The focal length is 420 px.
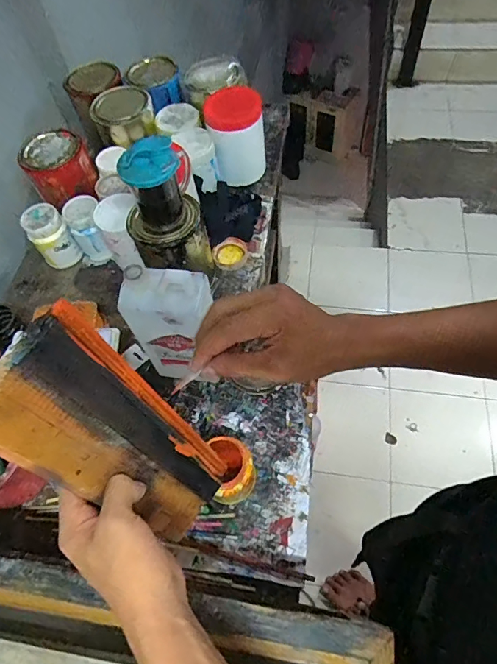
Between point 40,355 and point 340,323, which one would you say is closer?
point 40,355

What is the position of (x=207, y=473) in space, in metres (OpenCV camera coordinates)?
(-0.042, 0.145, 0.434)

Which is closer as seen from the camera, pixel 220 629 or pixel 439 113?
pixel 220 629

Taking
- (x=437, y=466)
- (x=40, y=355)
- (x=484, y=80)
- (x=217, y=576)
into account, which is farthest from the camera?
(x=484, y=80)

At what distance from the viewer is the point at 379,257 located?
1683 mm

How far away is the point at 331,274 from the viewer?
166.2 cm

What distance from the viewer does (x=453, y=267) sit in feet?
5.470

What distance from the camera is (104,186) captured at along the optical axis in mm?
717

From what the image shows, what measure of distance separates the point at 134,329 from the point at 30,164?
39.3cm

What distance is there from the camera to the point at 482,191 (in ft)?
5.875

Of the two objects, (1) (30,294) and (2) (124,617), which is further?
(1) (30,294)

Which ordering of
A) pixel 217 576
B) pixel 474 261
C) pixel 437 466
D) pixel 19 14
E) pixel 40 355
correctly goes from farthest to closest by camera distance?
1. pixel 474 261
2. pixel 437 466
3. pixel 19 14
4. pixel 217 576
5. pixel 40 355

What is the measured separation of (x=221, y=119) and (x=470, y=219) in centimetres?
133.8

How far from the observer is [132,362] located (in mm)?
652

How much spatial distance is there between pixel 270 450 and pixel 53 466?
0.338m

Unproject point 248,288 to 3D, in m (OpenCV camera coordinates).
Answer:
(-0.001, -0.074, 0.716)

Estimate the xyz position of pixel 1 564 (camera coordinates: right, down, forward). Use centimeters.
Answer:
(-22.8, 21.5, 39.2)

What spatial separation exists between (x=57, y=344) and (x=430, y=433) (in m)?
1.303

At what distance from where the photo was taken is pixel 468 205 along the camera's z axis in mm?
1695

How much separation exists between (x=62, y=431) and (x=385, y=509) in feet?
4.024

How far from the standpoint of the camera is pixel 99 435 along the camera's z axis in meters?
0.314

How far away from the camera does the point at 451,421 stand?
1315mm

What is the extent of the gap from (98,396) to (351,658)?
29.6cm
